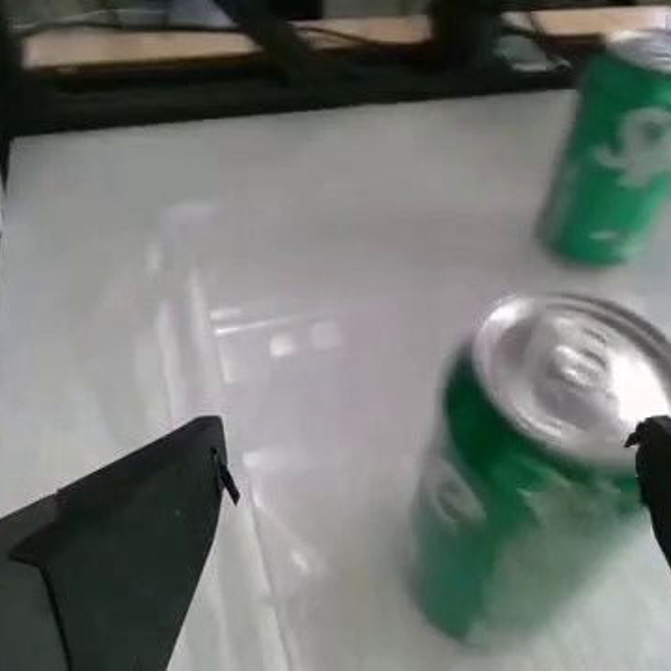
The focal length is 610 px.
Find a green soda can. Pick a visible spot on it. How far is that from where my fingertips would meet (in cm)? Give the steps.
Where the fingertips would meet: at (437, 440), depth ≈ 10.9 cm
Green soda can: at (567, 369), depth ≈ 13.8 cm
Forward = object depth - fingertip depth = 13.8 - 10.9 = 2.9 cm
Right of the fingertips ≈ 3.2 cm
Down from the fingertips ≈ -1.1 cm
Straight-line distance = √(forward² + right² + down²) = √(2.9² + 3.2² + (-1.1)²) = 4.5 cm
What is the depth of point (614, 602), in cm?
23.5
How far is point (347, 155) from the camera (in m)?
0.44
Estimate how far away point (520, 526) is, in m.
0.14
